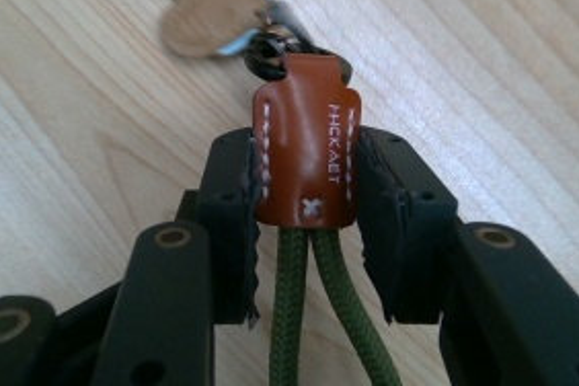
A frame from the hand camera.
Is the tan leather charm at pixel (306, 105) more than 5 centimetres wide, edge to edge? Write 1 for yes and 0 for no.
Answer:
0
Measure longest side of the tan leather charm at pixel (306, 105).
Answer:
3.7 centimetres.
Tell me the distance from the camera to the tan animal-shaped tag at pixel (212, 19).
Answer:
13.0 centimetres.
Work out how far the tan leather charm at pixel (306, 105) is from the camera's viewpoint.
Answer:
9.5 centimetres.
